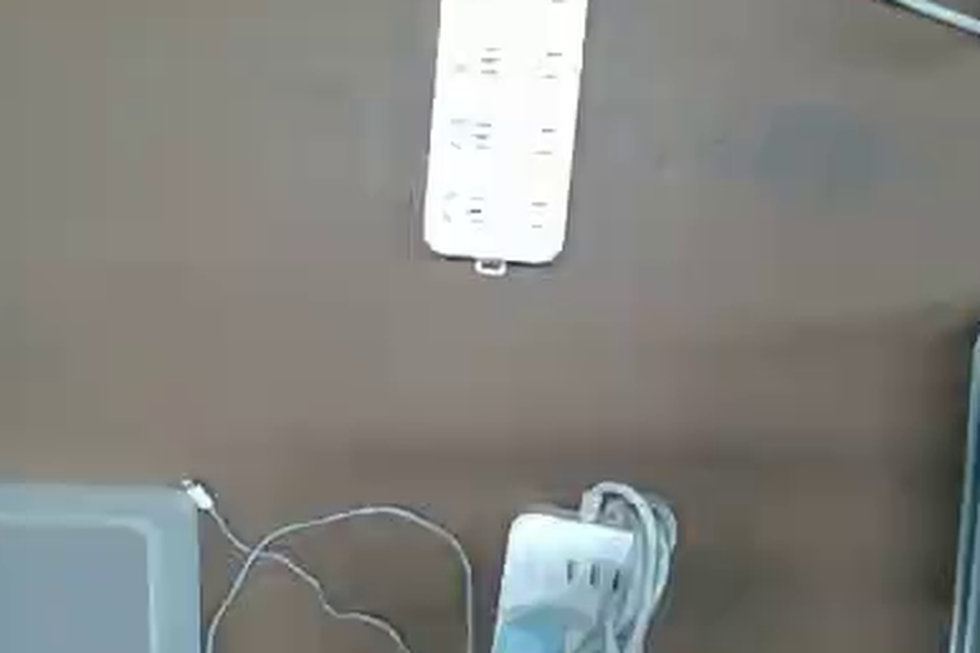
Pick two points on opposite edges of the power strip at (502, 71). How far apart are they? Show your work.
True size ≈ 8.1 cm
Edges: (435, 66), (579, 78)
Size in pixels = √((579 - 435)² + (78 - 66)²) = 144 px
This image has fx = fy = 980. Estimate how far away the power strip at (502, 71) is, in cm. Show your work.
Distance = focal length · true size / size in pixels = 980 · 8.1 / 144 = 55.1 cm
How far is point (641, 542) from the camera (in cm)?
55.6
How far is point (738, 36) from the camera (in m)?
0.561
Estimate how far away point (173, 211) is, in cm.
58.5
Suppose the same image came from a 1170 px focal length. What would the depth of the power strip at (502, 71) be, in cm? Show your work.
Distance = focal length · true size / size in pixels = 1170 · 8.1 / 144 = 65.8 cm
